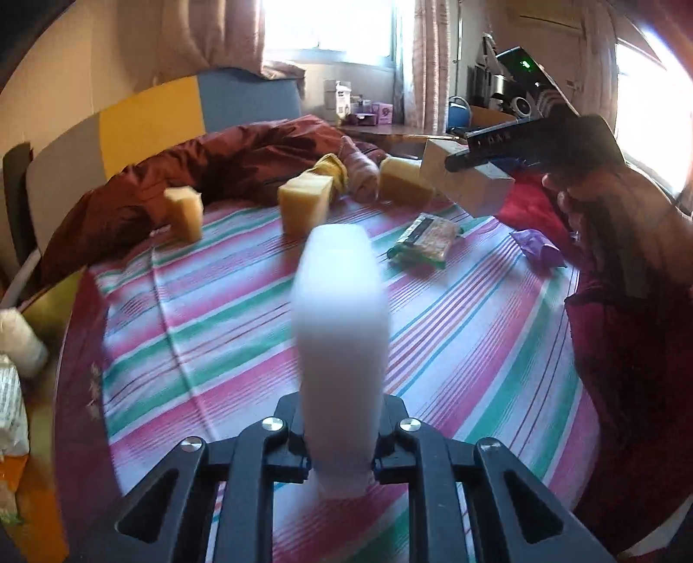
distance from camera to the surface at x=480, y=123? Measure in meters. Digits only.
1.510
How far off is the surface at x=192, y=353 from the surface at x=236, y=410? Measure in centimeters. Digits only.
5.7
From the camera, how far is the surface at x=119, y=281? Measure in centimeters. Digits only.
22.3
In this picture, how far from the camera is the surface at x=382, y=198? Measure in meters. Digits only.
0.348
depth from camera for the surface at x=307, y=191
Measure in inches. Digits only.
9.5
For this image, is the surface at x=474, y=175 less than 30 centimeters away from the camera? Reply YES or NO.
YES
